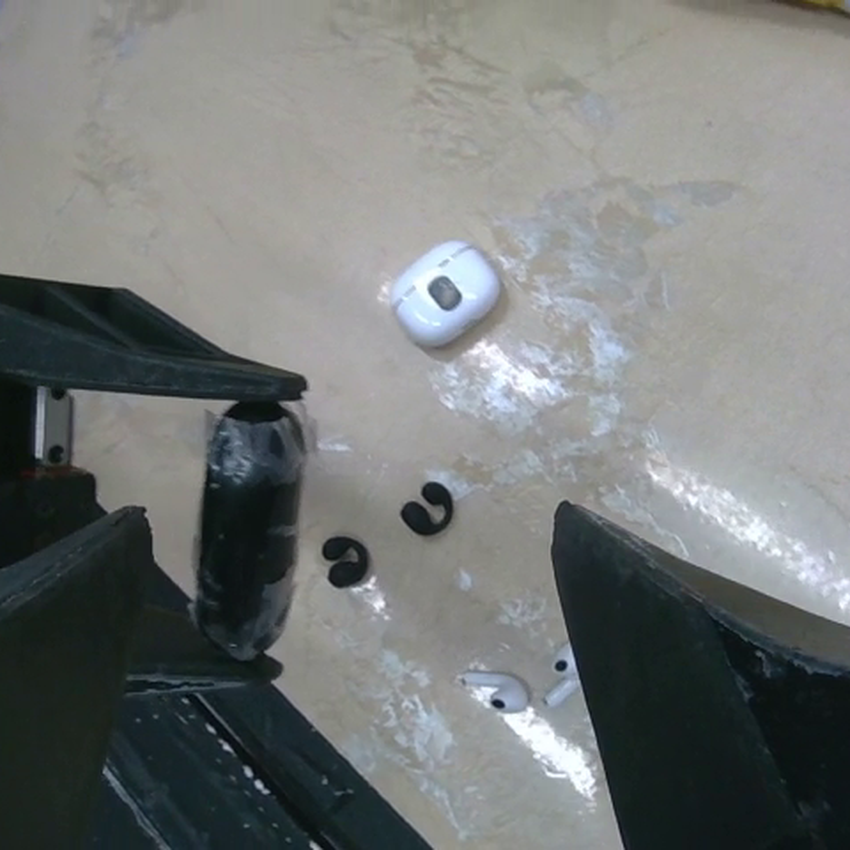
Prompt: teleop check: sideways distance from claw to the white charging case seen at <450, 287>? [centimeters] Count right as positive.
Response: 4.8

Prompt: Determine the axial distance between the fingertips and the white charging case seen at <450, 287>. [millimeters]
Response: 197

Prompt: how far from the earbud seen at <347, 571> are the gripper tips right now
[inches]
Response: 8.4

